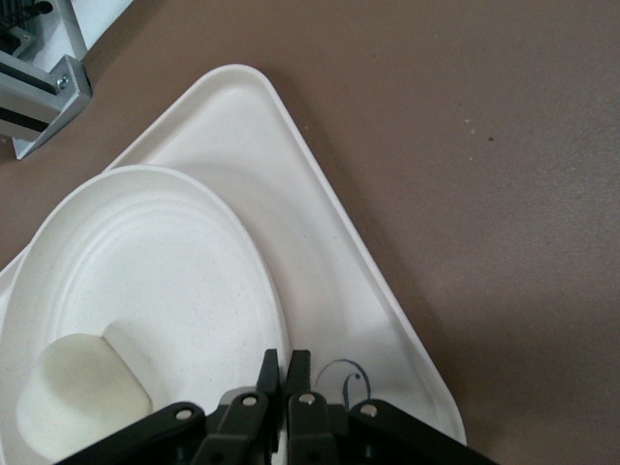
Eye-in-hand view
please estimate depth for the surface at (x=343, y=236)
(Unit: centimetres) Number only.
16.3
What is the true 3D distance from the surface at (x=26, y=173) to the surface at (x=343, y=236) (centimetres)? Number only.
26.0
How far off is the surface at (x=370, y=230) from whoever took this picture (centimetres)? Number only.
16.2
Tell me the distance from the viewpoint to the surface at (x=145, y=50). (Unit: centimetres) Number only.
23.8
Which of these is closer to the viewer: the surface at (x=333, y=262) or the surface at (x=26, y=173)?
surface at (x=333, y=262)
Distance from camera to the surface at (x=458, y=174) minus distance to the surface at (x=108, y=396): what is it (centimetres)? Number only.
-3.2
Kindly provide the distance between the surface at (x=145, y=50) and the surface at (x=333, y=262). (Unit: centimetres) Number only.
18.9
